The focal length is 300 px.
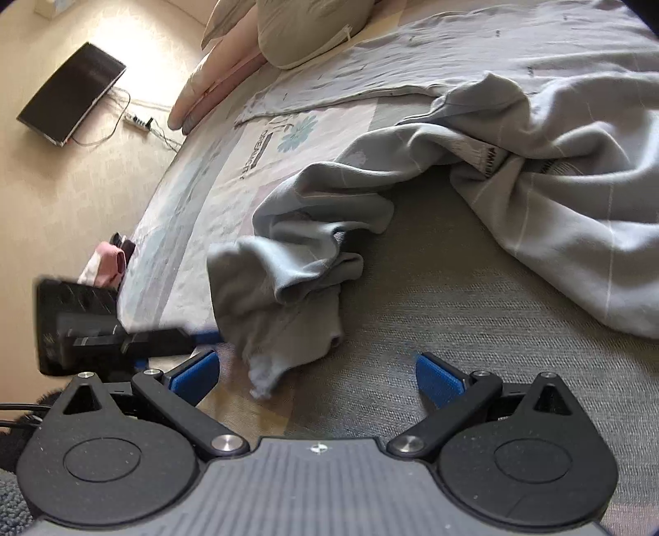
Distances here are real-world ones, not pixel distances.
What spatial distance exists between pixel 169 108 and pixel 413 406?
228.5 centimetres

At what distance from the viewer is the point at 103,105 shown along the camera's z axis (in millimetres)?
1355

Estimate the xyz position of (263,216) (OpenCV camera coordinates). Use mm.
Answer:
(-37, -44, 201)

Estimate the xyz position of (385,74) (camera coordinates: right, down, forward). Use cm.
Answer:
(7.7, -24.0, 29.1)

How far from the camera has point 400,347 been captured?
0.16 meters

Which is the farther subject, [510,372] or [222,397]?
[222,397]

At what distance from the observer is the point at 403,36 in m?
0.29

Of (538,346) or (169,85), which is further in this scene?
(169,85)

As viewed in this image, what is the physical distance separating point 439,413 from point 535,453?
0.03m

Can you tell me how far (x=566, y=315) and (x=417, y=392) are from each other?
3.30 inches

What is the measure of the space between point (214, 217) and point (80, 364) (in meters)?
0.32

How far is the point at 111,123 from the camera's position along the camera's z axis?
1428 millimetres

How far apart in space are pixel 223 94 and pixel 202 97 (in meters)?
0.13

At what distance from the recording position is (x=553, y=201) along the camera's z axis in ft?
0.40

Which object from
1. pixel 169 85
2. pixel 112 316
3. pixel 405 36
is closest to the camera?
pixel 112 316

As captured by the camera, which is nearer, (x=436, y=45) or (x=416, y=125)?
(x=416, y=125)

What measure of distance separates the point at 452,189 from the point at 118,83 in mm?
2264

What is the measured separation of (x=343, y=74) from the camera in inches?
14.51

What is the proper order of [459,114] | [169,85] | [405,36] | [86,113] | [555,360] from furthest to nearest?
[169,85]
[86,113]
[405,36]
[459,114]
[555,360]

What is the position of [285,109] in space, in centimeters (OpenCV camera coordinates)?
(-5.5, -28.7, 45.0)

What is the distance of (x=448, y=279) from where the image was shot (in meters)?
0.16

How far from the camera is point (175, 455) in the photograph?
50 mm

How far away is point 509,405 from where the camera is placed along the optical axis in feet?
0.25
